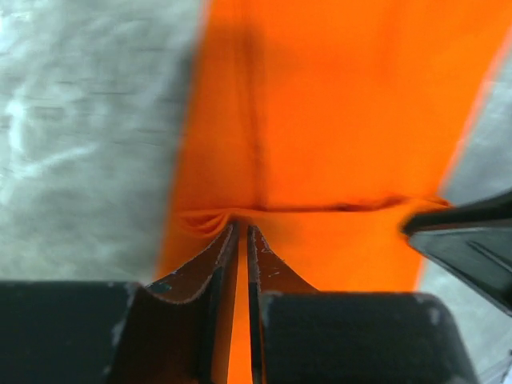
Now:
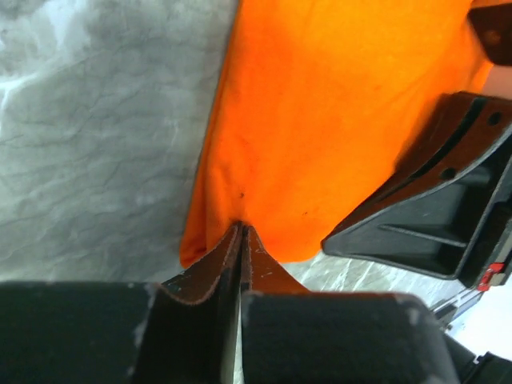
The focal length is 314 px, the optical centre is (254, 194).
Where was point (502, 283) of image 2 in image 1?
out of view
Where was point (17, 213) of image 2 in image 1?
out of view
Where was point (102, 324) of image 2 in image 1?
on the gripper
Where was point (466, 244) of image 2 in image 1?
out of view
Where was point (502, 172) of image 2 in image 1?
out of view
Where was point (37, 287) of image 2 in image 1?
on the gripper
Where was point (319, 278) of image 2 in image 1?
out of view
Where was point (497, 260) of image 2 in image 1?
out of view
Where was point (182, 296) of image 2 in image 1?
on the gripper
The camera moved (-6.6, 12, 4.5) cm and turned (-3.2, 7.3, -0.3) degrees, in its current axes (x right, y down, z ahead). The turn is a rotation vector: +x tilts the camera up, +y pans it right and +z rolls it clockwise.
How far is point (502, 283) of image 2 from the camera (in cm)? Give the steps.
Same point in image 1: out of view, so can't triangulate
Depth by eye ~ 17.1 cm
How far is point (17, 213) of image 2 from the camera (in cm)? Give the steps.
Same point in image 1: out of view, so can't triangulate
Depth by eye ~ 9.6 cm
